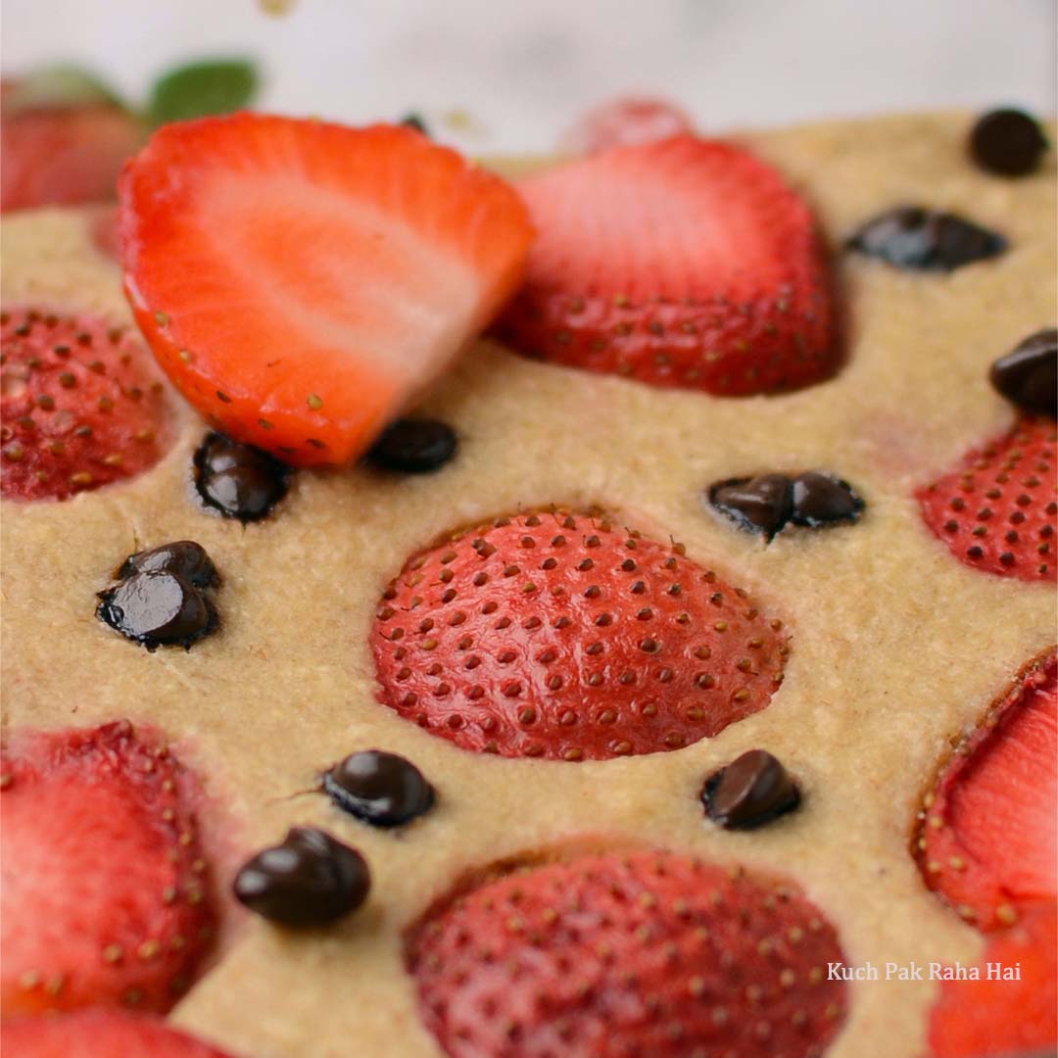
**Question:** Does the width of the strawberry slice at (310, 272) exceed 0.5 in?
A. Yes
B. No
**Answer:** A

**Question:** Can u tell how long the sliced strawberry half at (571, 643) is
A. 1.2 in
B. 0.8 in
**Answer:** A

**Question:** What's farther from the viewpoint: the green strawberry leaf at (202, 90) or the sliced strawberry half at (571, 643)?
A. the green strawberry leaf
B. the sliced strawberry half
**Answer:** A

